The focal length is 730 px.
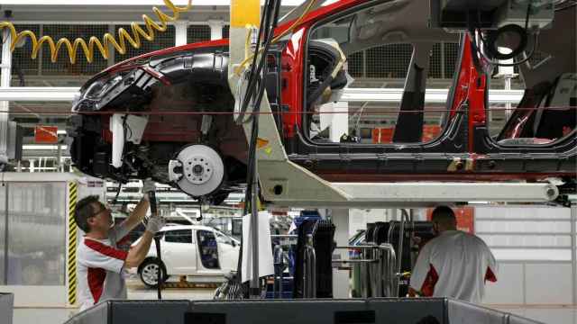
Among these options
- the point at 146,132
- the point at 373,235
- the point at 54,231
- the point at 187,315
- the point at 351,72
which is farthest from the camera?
the point at 54,231

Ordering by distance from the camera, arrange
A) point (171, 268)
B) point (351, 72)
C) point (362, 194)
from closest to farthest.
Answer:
1. point (362, 194)
2. point (351, 72)
3. point (171, 268)

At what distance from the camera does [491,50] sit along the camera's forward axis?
3623mm

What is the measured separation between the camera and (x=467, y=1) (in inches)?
125

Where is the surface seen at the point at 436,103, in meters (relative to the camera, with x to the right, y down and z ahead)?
(1.69, -0.66, 8.38)

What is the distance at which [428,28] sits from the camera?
214 inches

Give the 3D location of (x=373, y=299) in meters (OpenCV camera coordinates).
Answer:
(0.35, 0.57, 3.02)

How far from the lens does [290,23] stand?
173 inches

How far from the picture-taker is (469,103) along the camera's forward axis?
450cm

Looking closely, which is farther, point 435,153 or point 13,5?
point 13,5

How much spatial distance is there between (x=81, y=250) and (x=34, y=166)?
55.5 ft

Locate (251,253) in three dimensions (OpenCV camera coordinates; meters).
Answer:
(-0.17, 0.43, 3.49)

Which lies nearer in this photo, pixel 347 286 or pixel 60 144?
pixel 347 286

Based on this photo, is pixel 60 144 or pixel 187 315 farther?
pixel 60 144

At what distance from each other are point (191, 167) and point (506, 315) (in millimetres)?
2195

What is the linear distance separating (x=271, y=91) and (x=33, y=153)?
13.0 m

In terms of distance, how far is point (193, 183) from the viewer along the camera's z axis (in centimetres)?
424

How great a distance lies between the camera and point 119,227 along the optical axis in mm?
4703

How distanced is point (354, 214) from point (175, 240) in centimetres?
390

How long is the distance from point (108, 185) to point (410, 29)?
11.9 m

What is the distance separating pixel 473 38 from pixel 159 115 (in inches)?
91.6

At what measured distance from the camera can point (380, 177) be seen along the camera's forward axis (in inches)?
173

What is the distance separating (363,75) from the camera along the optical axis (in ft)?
31.2
